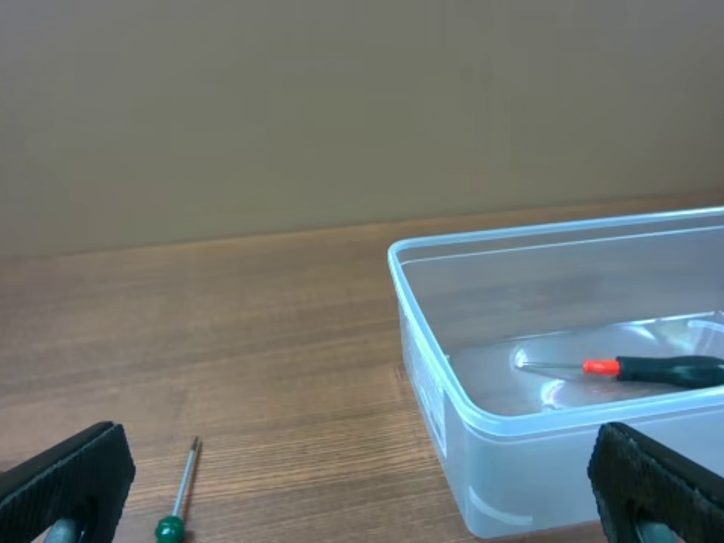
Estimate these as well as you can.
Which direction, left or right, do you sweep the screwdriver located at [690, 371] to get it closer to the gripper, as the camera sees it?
Left
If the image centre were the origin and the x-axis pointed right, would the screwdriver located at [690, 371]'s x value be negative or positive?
Positive
